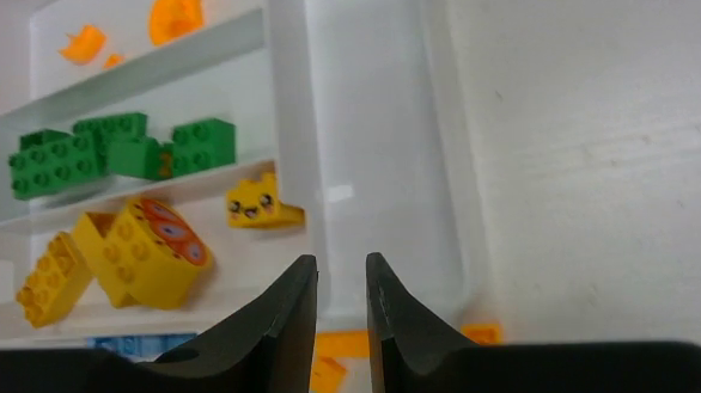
[request] Is the robot's tool lined up with the curved orange lego seen at (176, 13), allowing 0.046m of error?
A. No
B. Yes
[reply] A
[request] Ignoring left-right and up-down, how far ahead of the fingers along the gripper's pointing direction is the curved orange lego seen at (176, 13)?
A. 0.202m
B. 0.317m
[reply] A
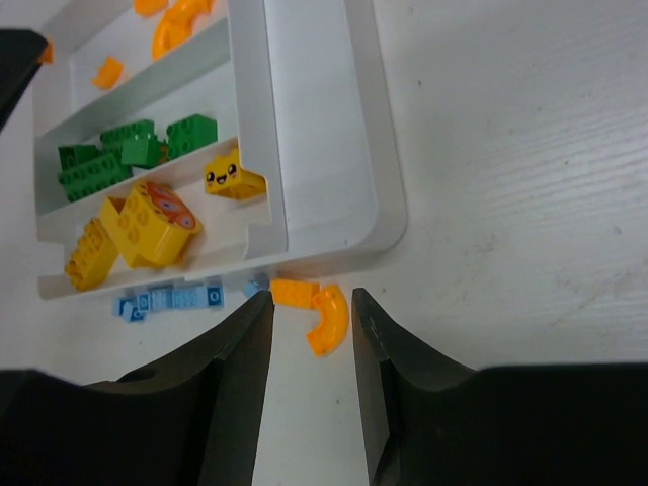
[request] Ignoring left-right and up-down, how far ahead of the fingers along the gripper's pointing direction is the curved orange lego seen at (327, 336)?
A. 0.030m
B. 0.053m
[reply] A
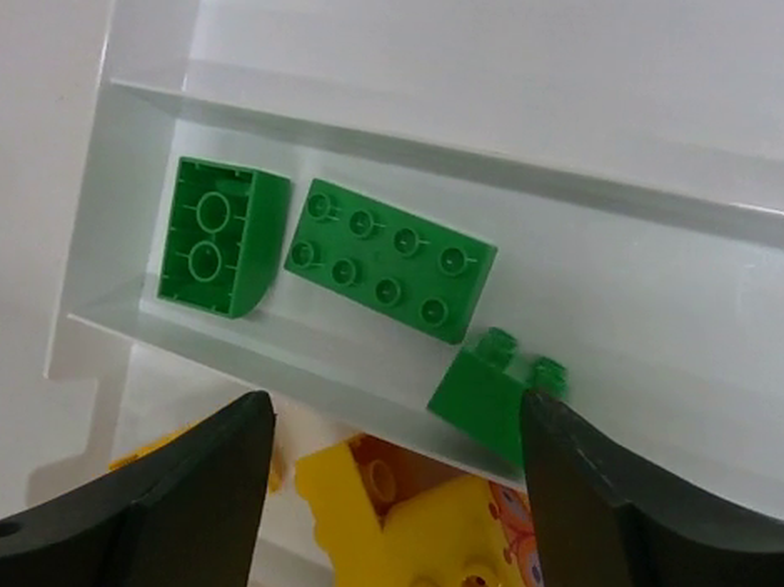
[request] Ignoring left-right and up-down, how far ahead of the fingers along the gripper's pointing direction is the green brick seen at (421, 272)?
A. 0.028m
B. 0.055m
C. 0.104m
[reply] B
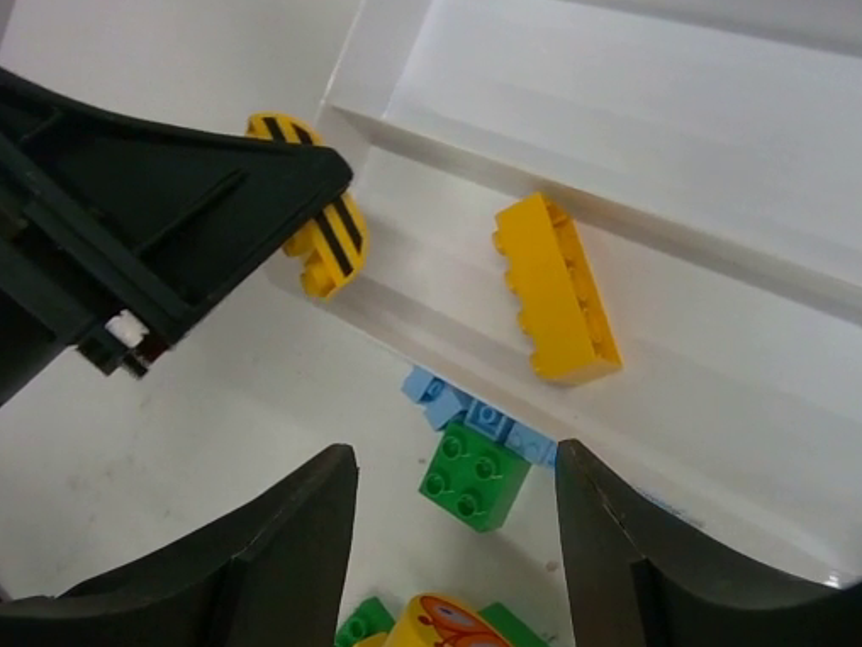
[request] Ignoring left-right and up-down, how far ahead of the fingers along the gripper's pointing direction is the green lego seen at (472, 479)?
A. 0.107m
B. 0.049m
[reply] B
